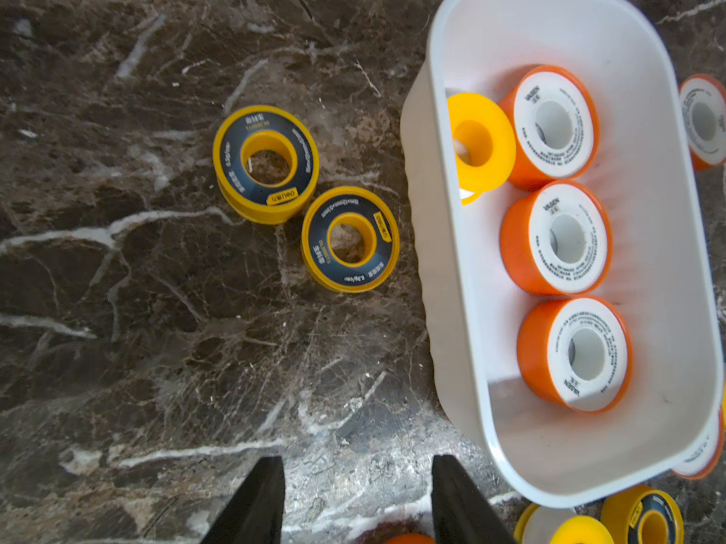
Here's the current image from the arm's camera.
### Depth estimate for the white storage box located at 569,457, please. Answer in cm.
18.0cm

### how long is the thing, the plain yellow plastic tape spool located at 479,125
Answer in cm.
5.5cm

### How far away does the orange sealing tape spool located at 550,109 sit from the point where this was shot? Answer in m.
0.218m

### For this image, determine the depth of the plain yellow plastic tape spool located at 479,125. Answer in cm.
19.7cm

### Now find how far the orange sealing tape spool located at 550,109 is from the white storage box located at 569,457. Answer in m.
0.205m

